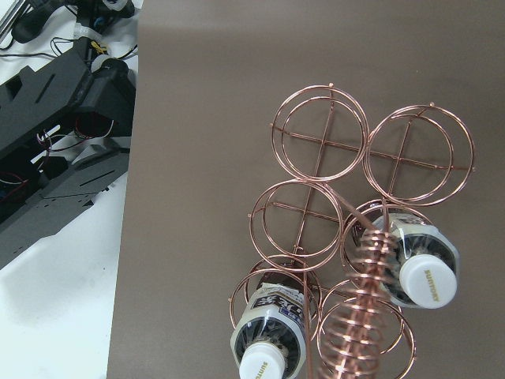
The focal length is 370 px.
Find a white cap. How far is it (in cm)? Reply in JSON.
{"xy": [428, 280], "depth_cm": 24.6}
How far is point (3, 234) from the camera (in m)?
0.504
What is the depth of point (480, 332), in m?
0.417
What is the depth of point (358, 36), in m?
0.426
